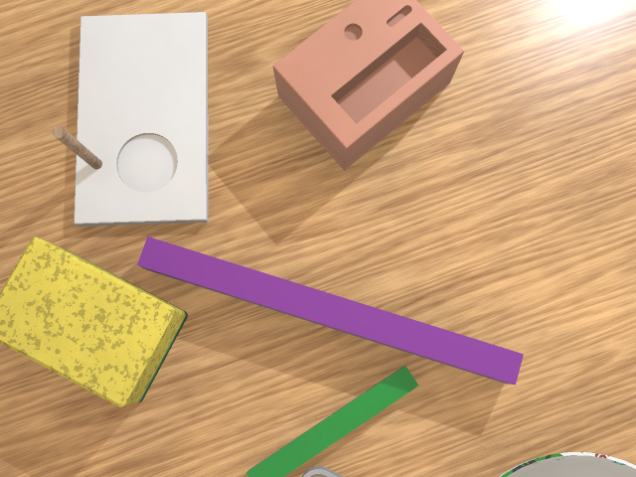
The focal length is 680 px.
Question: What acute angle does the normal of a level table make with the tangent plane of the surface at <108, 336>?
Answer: 90 degrees

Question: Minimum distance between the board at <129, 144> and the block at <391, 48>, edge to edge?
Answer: 1.8 in

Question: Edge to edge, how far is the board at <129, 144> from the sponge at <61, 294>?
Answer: 0.6 in

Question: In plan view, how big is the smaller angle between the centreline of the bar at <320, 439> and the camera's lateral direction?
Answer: 33 degrees

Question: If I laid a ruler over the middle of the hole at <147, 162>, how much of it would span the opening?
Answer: 1.5 in

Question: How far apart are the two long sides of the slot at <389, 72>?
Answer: 0.9 in

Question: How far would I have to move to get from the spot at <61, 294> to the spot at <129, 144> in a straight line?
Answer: 4.2 in

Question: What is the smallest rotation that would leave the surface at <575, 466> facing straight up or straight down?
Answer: 65 degrees

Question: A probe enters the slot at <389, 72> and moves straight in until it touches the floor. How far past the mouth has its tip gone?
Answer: 0.7 in

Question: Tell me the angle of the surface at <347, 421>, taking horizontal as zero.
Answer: 0 degrees

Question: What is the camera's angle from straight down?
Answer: 10 degrees

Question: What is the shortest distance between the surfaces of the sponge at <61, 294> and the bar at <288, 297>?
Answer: 0.5 in

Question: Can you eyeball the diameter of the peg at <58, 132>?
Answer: 0.3 in

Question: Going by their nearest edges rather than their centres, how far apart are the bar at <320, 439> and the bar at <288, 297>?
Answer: 0.3 in

